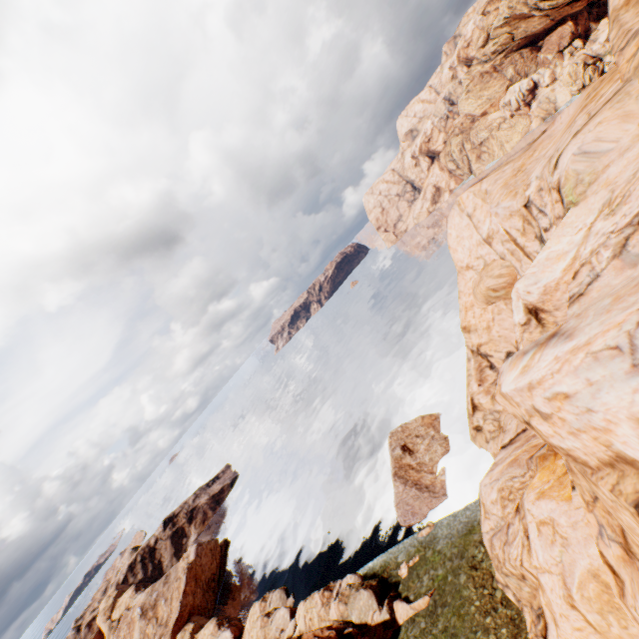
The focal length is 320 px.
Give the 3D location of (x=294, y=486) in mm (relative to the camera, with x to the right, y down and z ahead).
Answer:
(-4908, 32240, 61594)

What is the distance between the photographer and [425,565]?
2750 centimetres

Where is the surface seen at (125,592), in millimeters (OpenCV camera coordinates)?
(-44674, 62820, 73500)

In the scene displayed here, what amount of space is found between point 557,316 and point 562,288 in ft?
3.76

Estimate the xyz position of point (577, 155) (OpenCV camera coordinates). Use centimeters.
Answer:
(1160, -738, 1436)

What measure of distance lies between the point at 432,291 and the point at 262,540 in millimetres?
61621

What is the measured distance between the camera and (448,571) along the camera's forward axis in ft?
82.5

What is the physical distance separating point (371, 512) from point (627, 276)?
127 feet

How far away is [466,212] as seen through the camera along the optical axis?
96.3 feet

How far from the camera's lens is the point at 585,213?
13.6 meters

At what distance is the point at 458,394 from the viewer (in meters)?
42.0

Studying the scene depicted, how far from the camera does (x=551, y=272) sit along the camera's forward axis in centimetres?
1365

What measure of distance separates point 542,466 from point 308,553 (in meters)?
38.4

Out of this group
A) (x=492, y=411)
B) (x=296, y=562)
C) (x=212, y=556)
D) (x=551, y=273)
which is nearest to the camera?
(x=551, y=273)

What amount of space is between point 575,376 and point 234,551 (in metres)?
74.8

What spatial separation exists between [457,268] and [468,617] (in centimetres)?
2859

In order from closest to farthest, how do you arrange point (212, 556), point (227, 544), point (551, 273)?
point (551, 273) → point (212, 556) → point (227, 544)

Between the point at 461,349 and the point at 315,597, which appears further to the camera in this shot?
the point at 461,349

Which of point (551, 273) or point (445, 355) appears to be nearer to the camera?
point (551, 273)

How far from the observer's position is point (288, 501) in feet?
194

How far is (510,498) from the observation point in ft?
66.6

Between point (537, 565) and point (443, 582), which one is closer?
point (537, 565)

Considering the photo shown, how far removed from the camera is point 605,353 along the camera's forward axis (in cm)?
622
